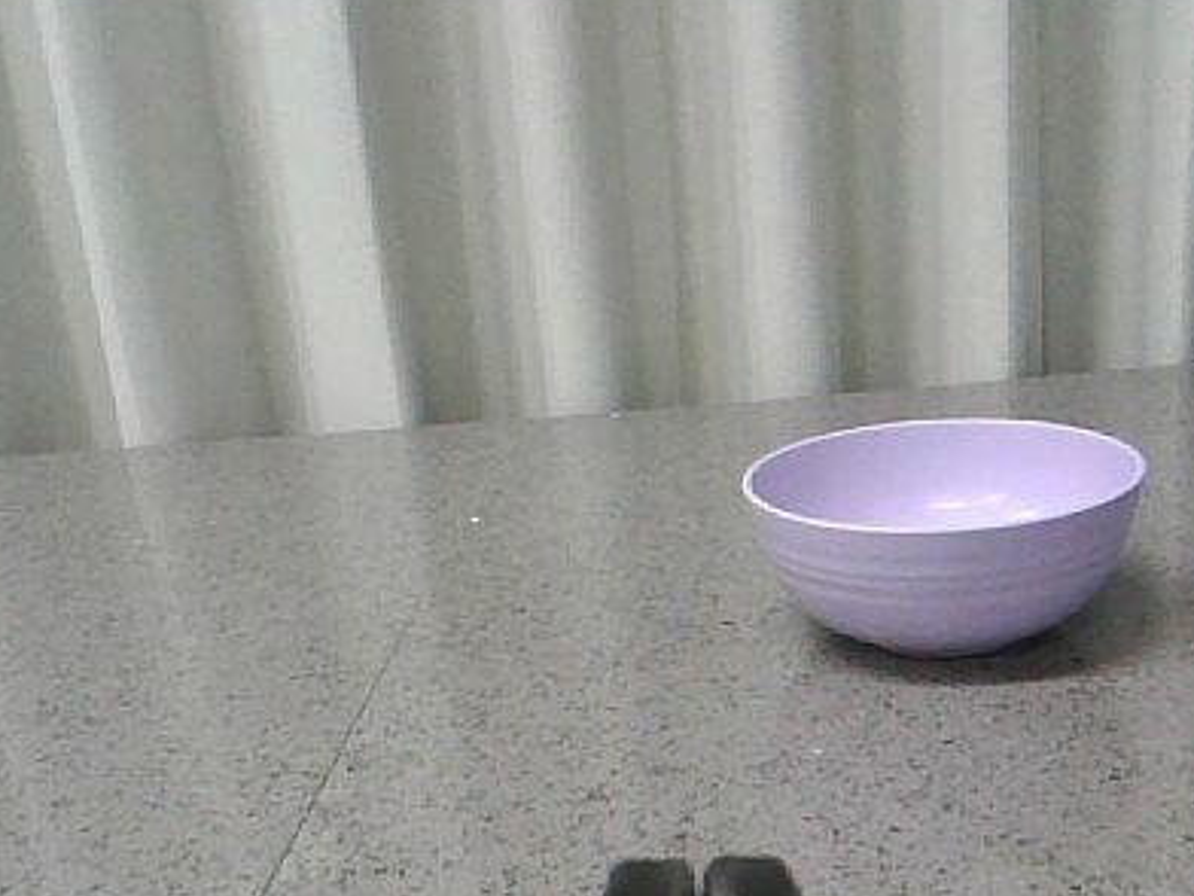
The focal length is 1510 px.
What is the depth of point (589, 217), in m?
0.88
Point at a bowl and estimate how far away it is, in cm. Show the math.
Pixel: (957, 534)
Edge pixels: (763, 537), (1125, 537)
Apparent span = 1125 - 763 = 362 px
Actual span ~ 11.5 cm
Distance from the camera = focal length * actual span / apparent span = 1510 * 11.5 / 362 = 48.0 cm
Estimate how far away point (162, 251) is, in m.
0.90
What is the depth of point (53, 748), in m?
0.51
